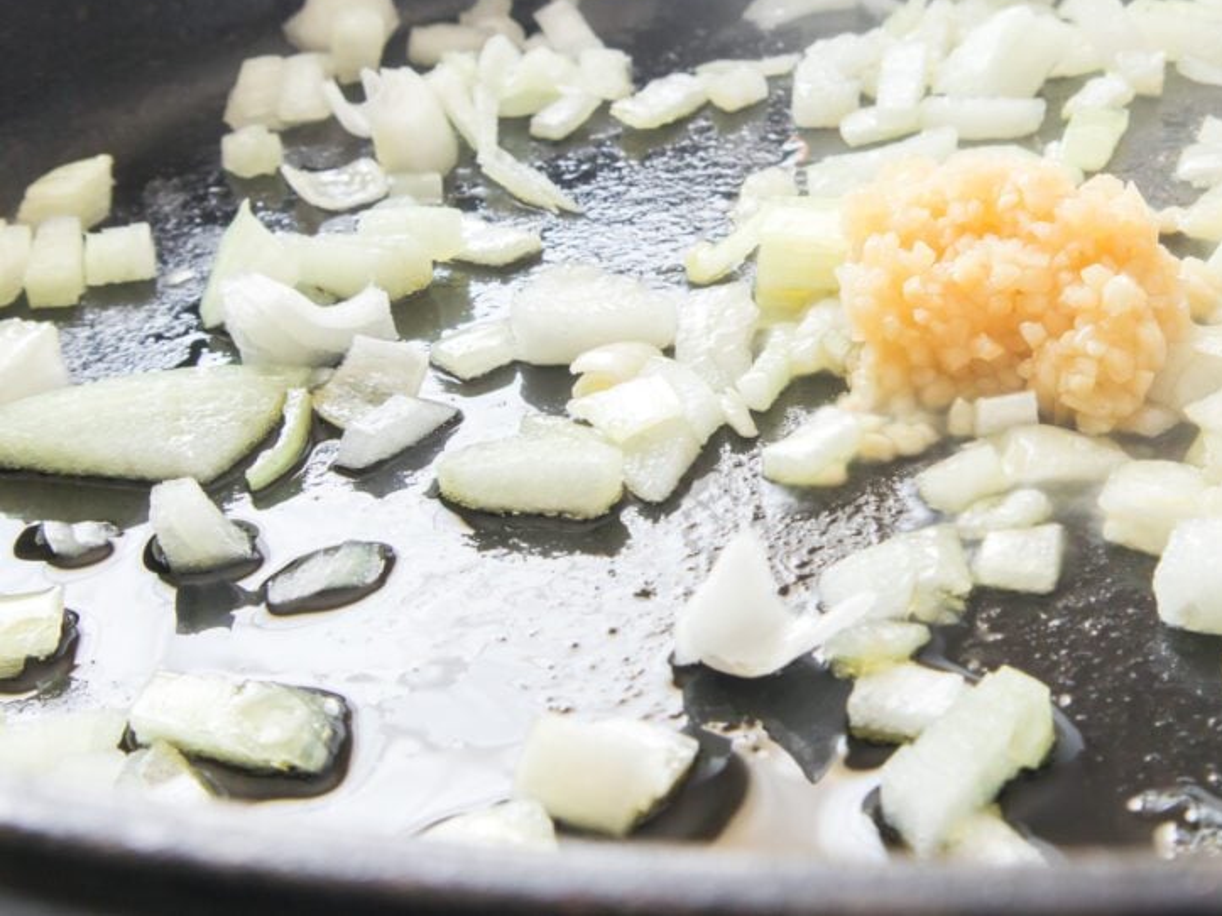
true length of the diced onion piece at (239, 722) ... 15 millimetres
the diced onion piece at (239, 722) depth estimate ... 161 millimetres
